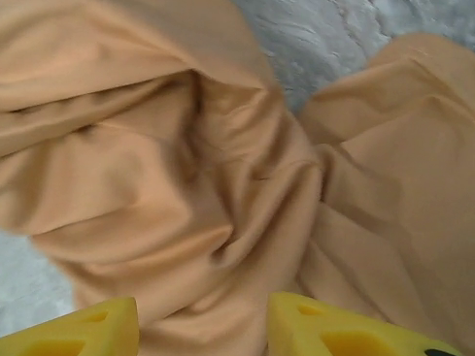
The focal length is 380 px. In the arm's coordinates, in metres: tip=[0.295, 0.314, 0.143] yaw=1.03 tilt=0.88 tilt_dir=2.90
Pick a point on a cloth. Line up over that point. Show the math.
Cloth: at (104, 115)
Going straight down, the gripper lands at: (260, 315)
Error right in the image ≈ -0.058 m
Error up in the image ≈ 0.087 m
Image right, in the arm's axes = (cos(yaw), sin(yaw)) = (cos(1.03), sin(1.03)) = (0.515, 0.857)
Image up, in the arm's axes = (-sin(yaw), cos(yaw)) = (-0.857, 0.515)
Move = error right · image right + error up · image up = -0.058 · (0.515, 0.857) + 0.087 · (-0.857, 0.515) = (-0.104, -0.005) m
Target = tip + move = (0.295, 0.314) + (-0.104, -0.005) = (0.191, 0.309) m
Distance to move = √((-0.104)² + (-0.005)²) = 0.104 m
Lined up to begin with (within 0.02 m)? 0.104 ≥ 0.02, so no
